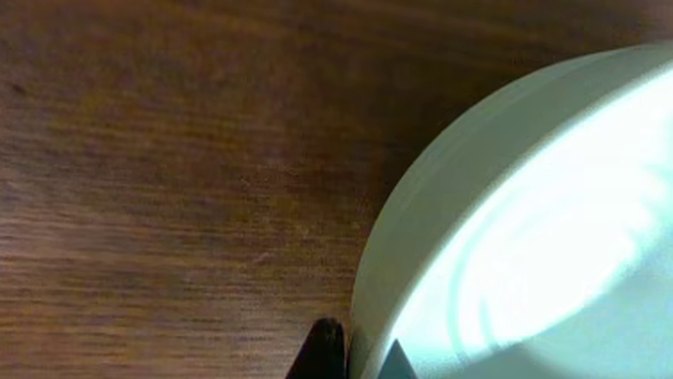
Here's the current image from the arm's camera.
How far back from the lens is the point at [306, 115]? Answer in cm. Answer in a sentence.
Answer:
Measured from the camera, the point at [306, 115] is 10.6 centimeters away.
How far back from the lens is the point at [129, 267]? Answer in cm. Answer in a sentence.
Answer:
Measured from the camera, the point at [129, 267] is 10.9 centimeters away.
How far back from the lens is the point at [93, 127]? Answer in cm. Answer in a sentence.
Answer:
Measured from the camera, the point at [93, 127] is 9.9 centimeters away.
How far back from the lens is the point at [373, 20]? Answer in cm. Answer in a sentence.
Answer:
Measured from the camera, the point at [373, 20] is 10.3 centimeters away.
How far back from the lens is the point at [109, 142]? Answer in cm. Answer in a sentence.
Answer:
Measured from the camera, the point at [109, 142] is 10.0 centimeters away.
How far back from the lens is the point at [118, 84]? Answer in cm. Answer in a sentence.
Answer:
Measured from the camera, the point at [118, 84] is 9.7 centimeters away.
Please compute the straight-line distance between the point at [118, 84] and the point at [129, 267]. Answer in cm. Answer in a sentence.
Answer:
The actual distance between the point at [118, 84] and the point at [129, 267] is close to 3.4 centimeters.
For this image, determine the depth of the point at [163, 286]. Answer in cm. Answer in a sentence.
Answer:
The point at [163, 286] has a depth from the camera of 11.2 centimeters.
